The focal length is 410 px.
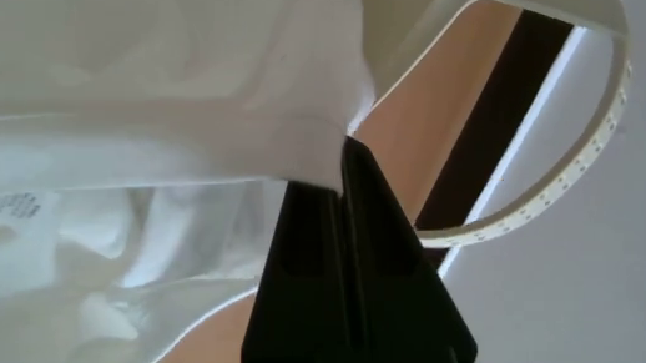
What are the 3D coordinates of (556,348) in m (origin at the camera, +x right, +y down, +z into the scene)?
(0.282, 0.202, 0.509)

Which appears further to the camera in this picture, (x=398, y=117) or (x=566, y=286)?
(x=398, y=117)

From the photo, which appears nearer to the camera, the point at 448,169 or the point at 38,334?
the point at 38,334

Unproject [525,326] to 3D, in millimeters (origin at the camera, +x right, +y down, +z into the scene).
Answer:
(264, 189, 547)

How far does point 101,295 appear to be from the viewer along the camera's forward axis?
0.189 m

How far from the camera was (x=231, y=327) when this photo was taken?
67.4 cm

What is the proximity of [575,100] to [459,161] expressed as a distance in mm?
189

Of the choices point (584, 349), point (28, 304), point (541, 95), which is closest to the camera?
point (28, 304)

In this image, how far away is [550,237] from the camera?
53.2 centimetres

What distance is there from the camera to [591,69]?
0.506m

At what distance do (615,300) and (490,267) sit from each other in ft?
0.540

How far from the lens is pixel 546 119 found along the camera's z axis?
1.812 feet

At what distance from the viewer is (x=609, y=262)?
46.8 centimetres

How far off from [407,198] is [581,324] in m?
0.294

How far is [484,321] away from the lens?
602mm

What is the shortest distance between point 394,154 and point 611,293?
31.5 cm

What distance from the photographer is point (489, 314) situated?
0.598 metres

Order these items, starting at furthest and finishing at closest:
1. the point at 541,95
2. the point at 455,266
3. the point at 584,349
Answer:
the point at 455,266 → the point at 541,95 → the point at 584,349

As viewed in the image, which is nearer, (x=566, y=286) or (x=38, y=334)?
(x=38, y=334)

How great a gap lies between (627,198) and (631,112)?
0.097 meters

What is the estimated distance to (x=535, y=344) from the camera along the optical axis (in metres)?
0.531

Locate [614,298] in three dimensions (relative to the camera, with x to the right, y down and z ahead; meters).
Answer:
(0.318, 0.128, 0.460)

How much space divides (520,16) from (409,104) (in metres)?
0.203
